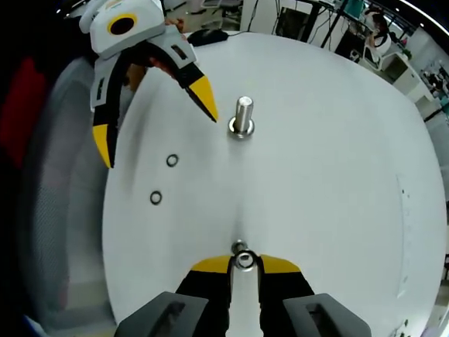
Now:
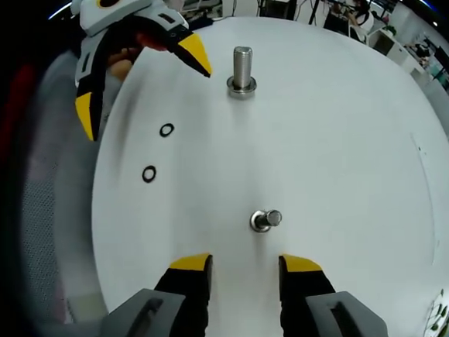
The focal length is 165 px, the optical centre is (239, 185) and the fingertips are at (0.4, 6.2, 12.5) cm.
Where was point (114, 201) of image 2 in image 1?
[123, 215]
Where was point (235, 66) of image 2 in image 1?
[238, 114]
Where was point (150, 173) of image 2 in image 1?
[156, 197]
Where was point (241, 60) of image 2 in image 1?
[242, 111]
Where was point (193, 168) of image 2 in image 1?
[192, 200]
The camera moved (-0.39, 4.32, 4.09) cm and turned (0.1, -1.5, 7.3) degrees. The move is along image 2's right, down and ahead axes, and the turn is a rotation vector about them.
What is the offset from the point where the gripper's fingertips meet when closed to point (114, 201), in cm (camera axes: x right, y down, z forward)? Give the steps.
Match in image 1: (123, 215)
Lens distortion: too large to triangulate
Estimated depth ≈ 14.9 cm
Right of the camera ≈ -14.4 cm
Down from the camera ≈ 1.9 cm
From the fingertips = (right, down, depth) − fingertips = (-14.4, 1.9, 14.9) − (0.4, 6.2, 12.5) = (-14.8, -4.3, 2.4) cm
Is that point where the fingertips would close? no
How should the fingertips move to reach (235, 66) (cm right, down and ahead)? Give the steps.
Match in image 1: (238, 114)
Lens distortion: too large to triangulate
Estimated depth ≈ 14.3 cm
Right of the camera ≈ -0.4 cm
Down from the camera ≈ -12.7 cm
From the fingertips = (right, down, depth) − fingertips = (-0.4, -12.7, 14.3) − (0.4, 6.2, 12.5) = (-0.8, -18.9, 1.8) cm
Is that point where the fingertips would close? no
